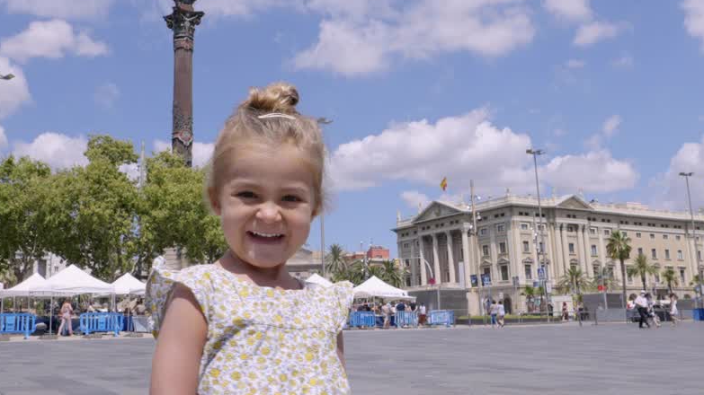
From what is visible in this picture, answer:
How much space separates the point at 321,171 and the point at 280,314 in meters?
0.38

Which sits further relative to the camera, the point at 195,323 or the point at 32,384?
the point at 32,384

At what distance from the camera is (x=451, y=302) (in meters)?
55.8

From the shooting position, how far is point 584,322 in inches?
1931

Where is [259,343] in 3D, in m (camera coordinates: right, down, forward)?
(-0.21, 0.33, 1.69)

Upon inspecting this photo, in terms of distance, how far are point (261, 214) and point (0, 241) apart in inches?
1895

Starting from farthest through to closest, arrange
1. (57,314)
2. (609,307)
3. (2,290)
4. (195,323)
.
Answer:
(609,307) → (57,314) → (2,290) → (195,323)

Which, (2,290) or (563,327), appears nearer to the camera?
(2,290)

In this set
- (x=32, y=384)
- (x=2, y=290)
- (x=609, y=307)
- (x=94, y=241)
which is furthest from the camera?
(x=609, y=307)

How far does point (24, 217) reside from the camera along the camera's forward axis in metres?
43.7

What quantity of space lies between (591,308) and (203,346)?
187 feet

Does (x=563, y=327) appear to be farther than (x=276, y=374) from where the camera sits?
Yes

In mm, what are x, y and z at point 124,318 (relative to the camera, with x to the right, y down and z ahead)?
(-9805, 5215, 31860)

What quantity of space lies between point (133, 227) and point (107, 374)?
34525 millimetres

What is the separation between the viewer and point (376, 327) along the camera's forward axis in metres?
42.0

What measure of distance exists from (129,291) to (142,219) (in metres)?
15.3

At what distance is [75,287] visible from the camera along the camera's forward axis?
27620 mm

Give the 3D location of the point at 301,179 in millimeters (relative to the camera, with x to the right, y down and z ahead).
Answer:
(-122, -42, 1791)

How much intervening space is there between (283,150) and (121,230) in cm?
4395

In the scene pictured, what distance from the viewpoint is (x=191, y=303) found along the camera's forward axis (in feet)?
5.41

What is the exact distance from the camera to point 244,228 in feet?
5.76

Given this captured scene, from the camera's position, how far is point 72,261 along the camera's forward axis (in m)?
45.6

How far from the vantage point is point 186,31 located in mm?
45196
